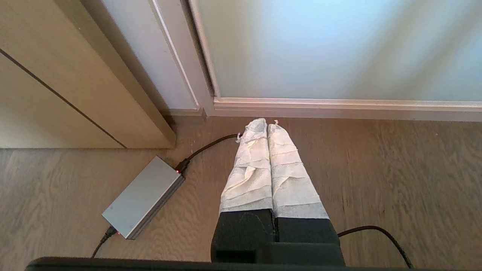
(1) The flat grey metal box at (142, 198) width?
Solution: approx. 11.1 centimetres
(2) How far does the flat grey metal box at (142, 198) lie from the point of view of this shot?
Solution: approx. 66.9 centimetres
